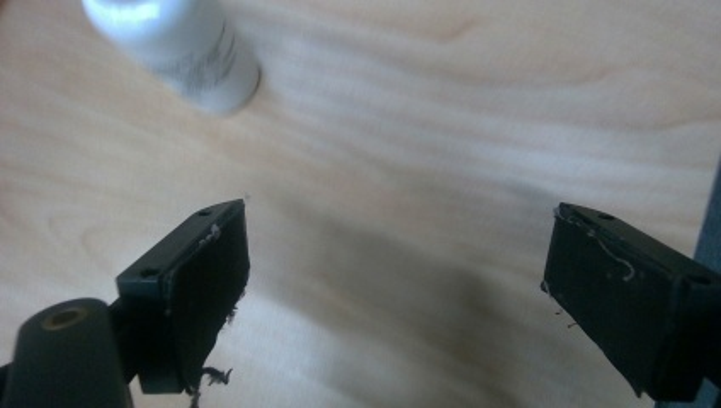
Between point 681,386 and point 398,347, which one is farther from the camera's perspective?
point 398,347

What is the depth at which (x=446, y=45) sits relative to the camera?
0.14m

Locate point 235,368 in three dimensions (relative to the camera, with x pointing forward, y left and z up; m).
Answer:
(0.123, 0.041, -0.055)

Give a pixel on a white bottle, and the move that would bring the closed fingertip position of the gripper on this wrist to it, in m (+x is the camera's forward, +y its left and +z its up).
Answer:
[174,46], offset (-0.017, 0.057, 0.049)

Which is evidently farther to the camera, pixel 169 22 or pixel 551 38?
pixel 551 38

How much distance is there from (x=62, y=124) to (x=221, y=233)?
0.11 m

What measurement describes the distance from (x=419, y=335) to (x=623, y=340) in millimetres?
60

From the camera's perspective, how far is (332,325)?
4.85 inches

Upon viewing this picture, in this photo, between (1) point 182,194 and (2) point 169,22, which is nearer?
(2) point 169,22

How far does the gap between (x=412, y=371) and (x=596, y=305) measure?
0.202ft

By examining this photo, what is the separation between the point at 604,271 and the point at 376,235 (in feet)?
0.22

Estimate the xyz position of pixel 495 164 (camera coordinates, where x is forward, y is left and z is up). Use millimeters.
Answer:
(128, -48, 14)

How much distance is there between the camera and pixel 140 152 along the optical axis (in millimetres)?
138

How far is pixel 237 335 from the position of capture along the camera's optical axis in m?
0.12

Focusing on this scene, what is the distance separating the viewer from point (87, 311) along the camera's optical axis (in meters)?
0.06

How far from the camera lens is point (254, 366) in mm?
123

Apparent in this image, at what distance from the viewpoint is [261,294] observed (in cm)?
12.6

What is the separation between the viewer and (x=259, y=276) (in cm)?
12.7
